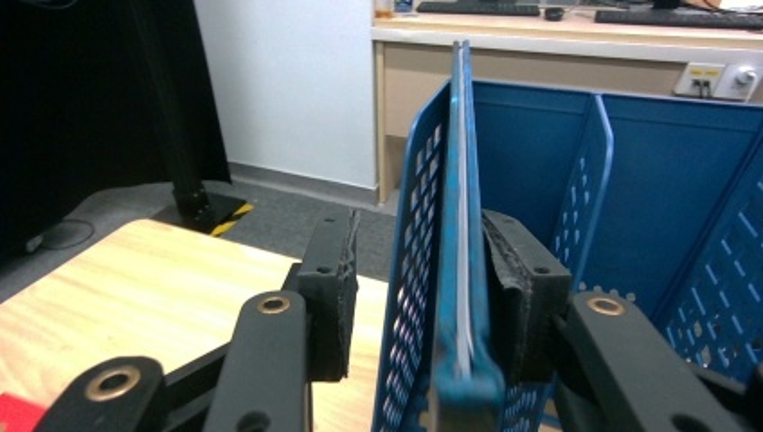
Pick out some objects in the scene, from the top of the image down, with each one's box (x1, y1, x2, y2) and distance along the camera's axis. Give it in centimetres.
black curtain: [0, 0, 230, 256], 139.7 cm
black metal stand: [112, 0, 245, 234], 162.8 cm
black keyboard: [596, 11, 763, 31], 115.0 cm
blue plastic file rack: [373, 56, 763, 430], 23.4 cm
white power socket: [673, 63, 725, 97], 106.5 cm
white power socket: [713, 65, 763, 101], 103.5 cm

